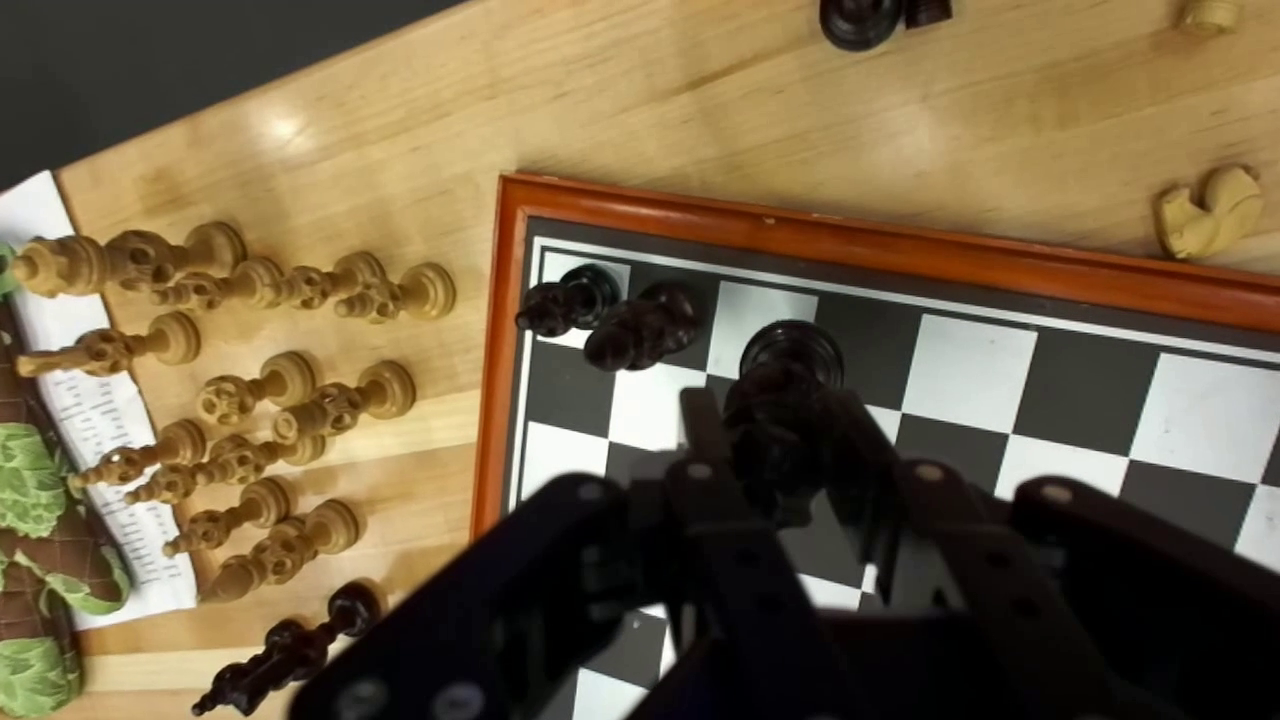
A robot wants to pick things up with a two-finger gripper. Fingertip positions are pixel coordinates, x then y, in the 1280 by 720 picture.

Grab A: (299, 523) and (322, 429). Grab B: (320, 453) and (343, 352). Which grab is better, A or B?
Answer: B

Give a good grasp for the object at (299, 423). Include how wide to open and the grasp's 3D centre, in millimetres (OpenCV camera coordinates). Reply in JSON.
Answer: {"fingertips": [[318, 349], [349, 464]], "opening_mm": 56, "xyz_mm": [-143, 22, 342]}

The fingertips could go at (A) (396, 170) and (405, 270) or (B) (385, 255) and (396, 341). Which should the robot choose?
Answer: B

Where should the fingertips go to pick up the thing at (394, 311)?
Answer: [[377, 232], [404, 363]]

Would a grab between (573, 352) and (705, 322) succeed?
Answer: Yes

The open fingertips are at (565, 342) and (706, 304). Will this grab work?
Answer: Yes

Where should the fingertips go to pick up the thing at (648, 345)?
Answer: [[626, 417], [642, 252]]

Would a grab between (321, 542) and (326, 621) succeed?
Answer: No

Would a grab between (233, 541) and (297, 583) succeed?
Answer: Yes

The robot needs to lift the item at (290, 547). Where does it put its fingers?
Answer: [[248, 528], [289, 597]]

